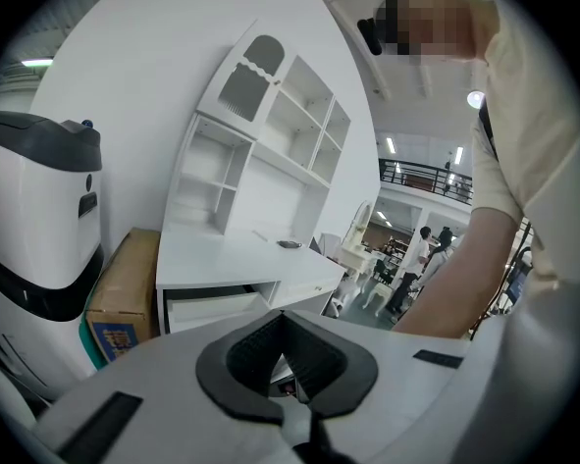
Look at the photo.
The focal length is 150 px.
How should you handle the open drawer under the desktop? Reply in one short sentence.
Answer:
Push its front gently and straight in so that it doesn't jam.
Give me the range from the camera to point (287, 200). I need it in centimeters.
Answer:
121.6 centimetres.
What's the camera depth reading for the white shelf hutch @ (262, 151) (centimeters)?
Answer:
76.8 centimetres.
Is point (276, 222) less than 260 centimetres out from the lens?
Answer:
Yes.
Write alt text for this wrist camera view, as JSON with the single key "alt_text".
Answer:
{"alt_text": "Fisheye view past a black gripper toward a white desk with shelves, with a cardboard box to the left and a person to the right."}
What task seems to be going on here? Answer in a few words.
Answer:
Unclear, perhaps handling the desk's drawer
What's the length of the vector from point (343, 227) to the white shelf hutch @ (262, 151) (centimeters)?
Answer:
165.2 centimetres.
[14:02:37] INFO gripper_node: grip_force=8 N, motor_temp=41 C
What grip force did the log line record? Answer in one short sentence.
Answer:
The log recorded a grip force of 8 N.
